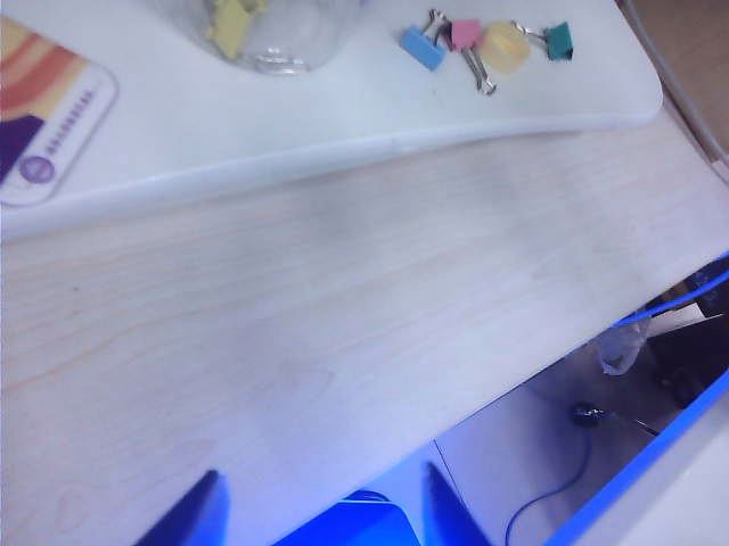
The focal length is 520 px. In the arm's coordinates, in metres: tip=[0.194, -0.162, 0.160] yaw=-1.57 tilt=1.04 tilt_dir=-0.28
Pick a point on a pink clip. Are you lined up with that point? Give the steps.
Pink clip: pixel (464, 29)
Spot straight below the gripper: (190, 511)
Offset right in the image ≈ 0.102 m
Offset up in the image ≈ 0.273 m
Image right, in the arm's axes = (cos(yaw), sin(yaw)) = (cos(-1.57), sin(-1.57)) = (0.001, -1.000)
Image up, in the arm's axes = (-sin(yaw), cos(yaw)) = (1.000, 0.001)
Move = offset right * image right + offset up * image up = 0.102 * (0.001, -1.000) + 0.273 * (1.000, 0.001) = (0.273, -0.102) m
Target = tip + move = (0.194, -0.162) + (0.273, -0.102) = (0.467, -0.264) m
Distance to move = sqrt(0.273^2 + (-0.102)^2) = 0.291 m
Lined up (within 0.02 m)? 0.291 >= 0.02, so no
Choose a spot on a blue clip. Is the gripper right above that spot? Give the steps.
Blue clip: pixel (424, 48)
Spot straight below the gripper: (190, 511)
Offset right in the image ≈ 0.075 m
Offset up in the image ≈ 0.244 m
Image right, in the arm's axes = (cos(yaw), sin(yaw)) = (cos(-1.57), sin(-1.57)) = (0.001, -1.000)
Image up, in the arm's axes = (-sin(yaw), cos(yaw)) = (1.000, 0.001)
Move = offset right * image right + offset up * image up = 0.075 * (0.001, -1.000) + 0.244 * (1.000, 0.001) = (0.244, -0.075) m
Target = tip + move = (0.194, -0.162) + (0.244, -0.075) = (0.438, -0.237) m
Distance to move = sqrt(0.244^2 + (-0.075)^2) = 0.255 m
Lined up (within 0.02 m)? 0.255 >= 0.02, so no
